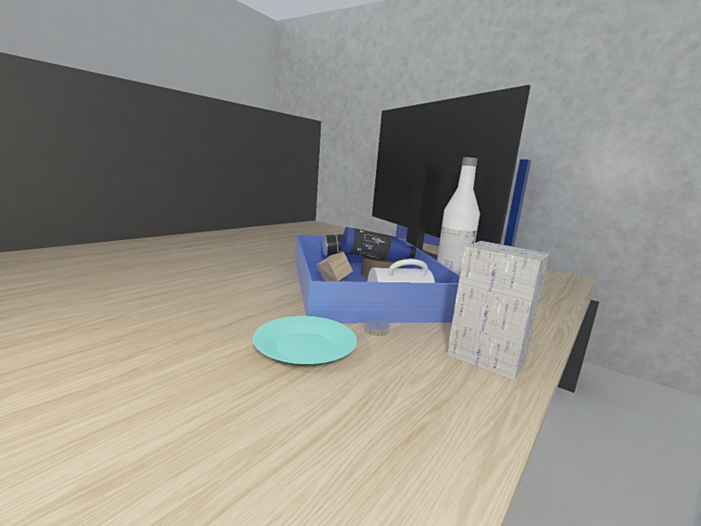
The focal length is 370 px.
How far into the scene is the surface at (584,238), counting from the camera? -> Around 247cm.
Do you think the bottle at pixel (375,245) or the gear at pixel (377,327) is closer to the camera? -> It's the gear.
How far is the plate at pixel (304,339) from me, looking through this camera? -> Close to 56cm.
